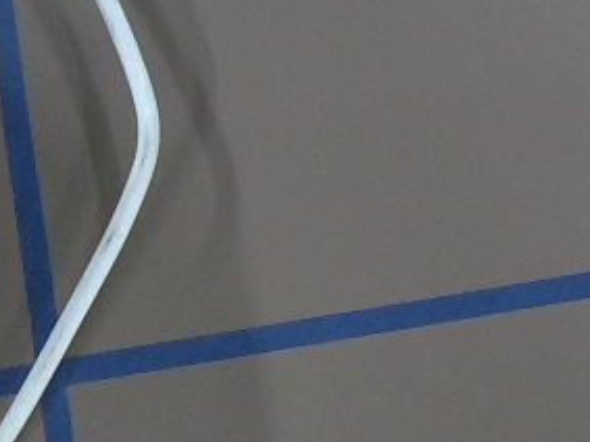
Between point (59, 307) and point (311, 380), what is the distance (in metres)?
0.096

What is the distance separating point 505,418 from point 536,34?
148 mm

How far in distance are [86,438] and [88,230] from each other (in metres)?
0.076

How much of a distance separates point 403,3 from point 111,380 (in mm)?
179

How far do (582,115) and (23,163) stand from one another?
0.691 ft

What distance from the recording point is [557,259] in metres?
0.360

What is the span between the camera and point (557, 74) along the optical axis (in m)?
0.368

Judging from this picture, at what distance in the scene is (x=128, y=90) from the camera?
1.224 feet

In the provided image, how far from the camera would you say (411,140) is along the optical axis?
0.367 m

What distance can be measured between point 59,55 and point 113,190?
55 mm

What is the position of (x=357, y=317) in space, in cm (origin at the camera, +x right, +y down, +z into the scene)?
(2.3, 3.6, 36.0)

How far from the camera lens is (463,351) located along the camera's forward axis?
1.173ft

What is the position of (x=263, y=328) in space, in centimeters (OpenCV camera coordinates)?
(-1.2, 4.0, 36.1)

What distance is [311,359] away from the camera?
35.9 cm

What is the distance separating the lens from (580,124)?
14.40 inches

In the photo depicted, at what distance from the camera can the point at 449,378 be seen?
0.357 metres

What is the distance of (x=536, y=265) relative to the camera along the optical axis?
360mm

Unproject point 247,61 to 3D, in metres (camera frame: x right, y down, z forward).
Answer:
(-0.018, -0.060, 0.373)
